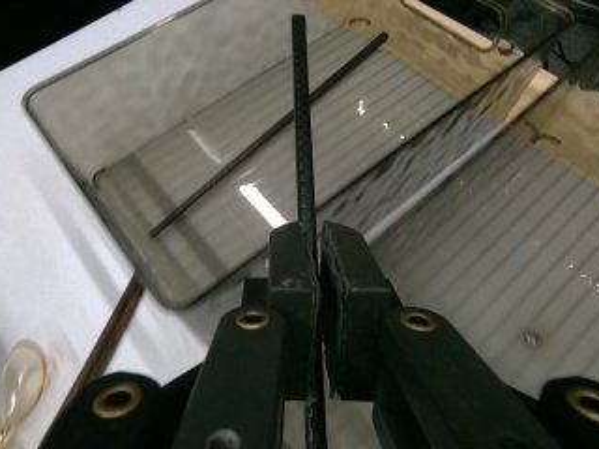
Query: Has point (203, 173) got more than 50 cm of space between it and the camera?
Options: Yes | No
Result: No
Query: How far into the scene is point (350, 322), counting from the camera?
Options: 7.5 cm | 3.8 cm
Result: 7.5 cm
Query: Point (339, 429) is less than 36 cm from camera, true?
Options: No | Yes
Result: Yes
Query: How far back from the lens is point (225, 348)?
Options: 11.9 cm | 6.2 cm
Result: 6.2 cm
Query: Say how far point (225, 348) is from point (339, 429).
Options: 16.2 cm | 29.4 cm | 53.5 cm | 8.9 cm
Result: 16.2 cm
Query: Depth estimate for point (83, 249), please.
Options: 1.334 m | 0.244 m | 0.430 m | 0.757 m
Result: 0.244 m
